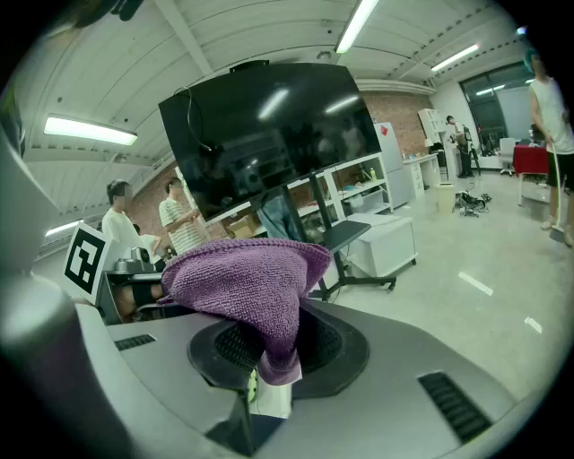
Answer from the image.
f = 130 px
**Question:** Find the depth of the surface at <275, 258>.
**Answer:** It's about 87 mm away.

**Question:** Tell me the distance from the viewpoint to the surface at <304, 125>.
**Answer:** 623 mm.

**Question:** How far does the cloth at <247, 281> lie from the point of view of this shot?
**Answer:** Depth: 72 mm.

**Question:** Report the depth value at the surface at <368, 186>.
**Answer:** Depth: 1808 mm.

